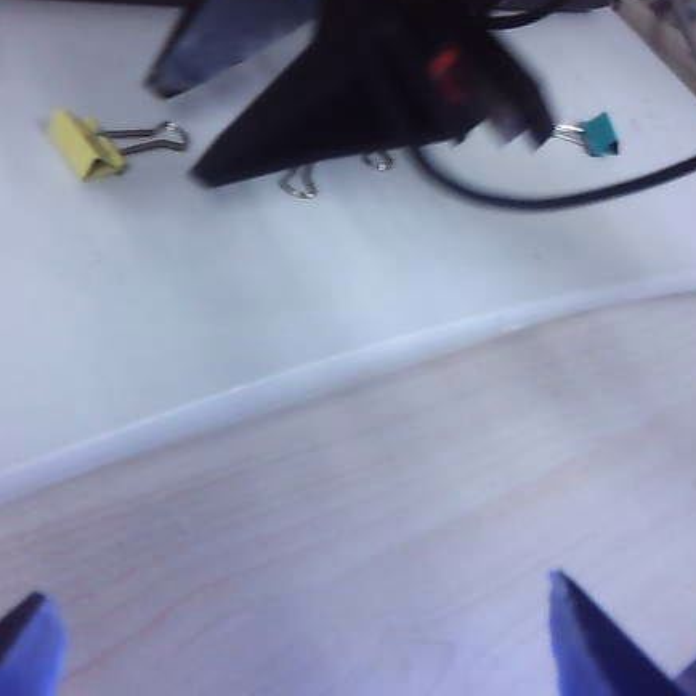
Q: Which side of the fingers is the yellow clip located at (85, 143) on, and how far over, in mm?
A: left: 92 millimeters
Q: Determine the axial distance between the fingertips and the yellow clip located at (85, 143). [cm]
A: 18 centimeters
